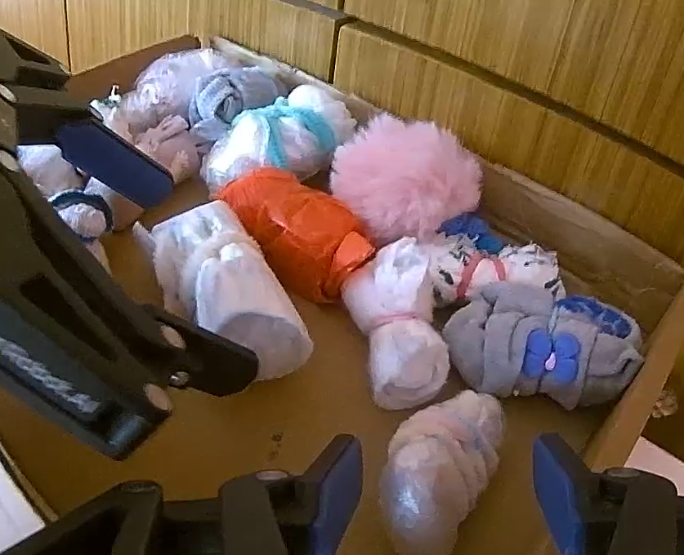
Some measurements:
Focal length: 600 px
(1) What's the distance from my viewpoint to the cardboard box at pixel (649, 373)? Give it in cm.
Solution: 16.4 centimeters
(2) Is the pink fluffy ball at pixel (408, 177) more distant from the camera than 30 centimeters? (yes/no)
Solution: No
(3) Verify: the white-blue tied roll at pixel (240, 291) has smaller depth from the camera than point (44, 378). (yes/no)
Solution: No
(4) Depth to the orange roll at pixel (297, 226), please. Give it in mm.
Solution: 219 millimeters
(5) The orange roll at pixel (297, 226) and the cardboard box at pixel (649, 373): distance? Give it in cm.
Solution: 12.7 centimeters
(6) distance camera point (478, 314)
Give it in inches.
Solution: 7.8 inches
